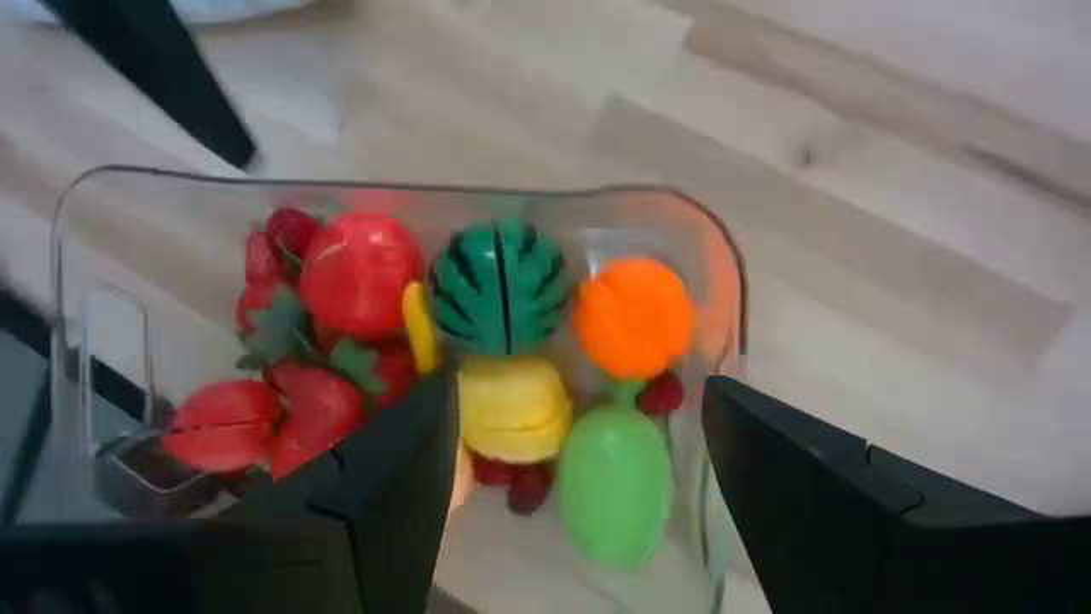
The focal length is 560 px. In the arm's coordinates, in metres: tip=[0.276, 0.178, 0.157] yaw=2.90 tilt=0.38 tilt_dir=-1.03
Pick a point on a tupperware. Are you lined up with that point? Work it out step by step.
Tupperware: at (716, 241)
Going straight down, the gripper lands at: (652, 323)
Offset right in the picture ≈ 0.025 m
Offset up in the picture ≈ 0.035 m
Picture right, in the arm's axes = (cos(yaw), sin(yaw)) = (cos(2.90), sin(2.90)) = (-0.971, 0.239)
Picture up, in the arm's axes = (-sin(yaw), cos(yaw)) = (-0.239, -0.971)
Move = offset right · picture right + offset up · picture up = 0.025 · (-0.971, 0.239) + 0.035 · (-0.239, -0.971) = (-0.033, -0.028) m
Goal = tip + move = (0.276, 0.178) + (-0.033, -0.028) = (0.243, 0.150) m
Distance to move = √((-0.033)² + (-0.028)²) = 0.043 m
Lined up (within 0.02 m)? 0.043 ≥ 0.02, so no
